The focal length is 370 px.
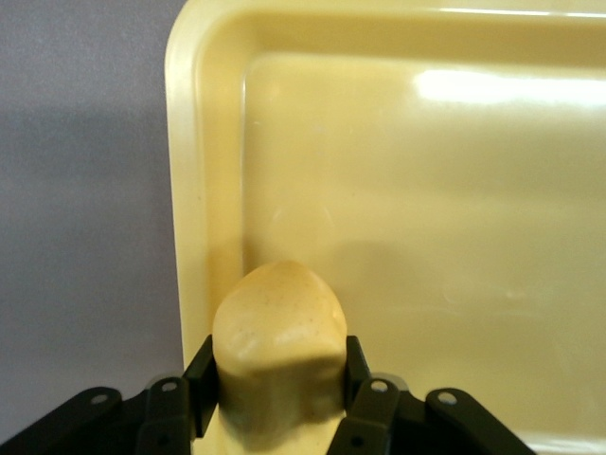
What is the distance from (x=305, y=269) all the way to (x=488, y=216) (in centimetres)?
10.2

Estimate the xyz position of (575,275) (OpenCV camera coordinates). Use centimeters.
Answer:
(14.2, 2.3, 19.2)

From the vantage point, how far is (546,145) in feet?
0.574

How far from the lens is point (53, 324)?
0.222 meters

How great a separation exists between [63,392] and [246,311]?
0.188m

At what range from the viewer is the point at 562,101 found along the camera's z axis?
169 mm

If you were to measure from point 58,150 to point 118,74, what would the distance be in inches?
2.10

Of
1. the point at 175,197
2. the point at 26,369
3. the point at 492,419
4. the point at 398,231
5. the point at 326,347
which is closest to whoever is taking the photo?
the point at 492,419

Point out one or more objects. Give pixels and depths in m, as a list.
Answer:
- yellow-orange potato (277, 327): 0.126 m
- tray floor (425, 237): 0.191 m

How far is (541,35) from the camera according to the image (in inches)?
6.17

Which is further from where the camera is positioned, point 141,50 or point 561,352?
point 561,352

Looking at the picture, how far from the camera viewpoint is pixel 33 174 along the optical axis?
0.196m

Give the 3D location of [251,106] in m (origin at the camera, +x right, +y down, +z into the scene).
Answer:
(-0.026, -0.061, 0.178)

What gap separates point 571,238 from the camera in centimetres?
18.7

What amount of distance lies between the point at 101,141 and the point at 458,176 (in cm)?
18.2

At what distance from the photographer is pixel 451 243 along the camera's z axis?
7.53 inches

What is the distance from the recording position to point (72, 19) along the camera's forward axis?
17.0 centimetres

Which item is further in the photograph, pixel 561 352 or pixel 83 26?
pixel 561 352
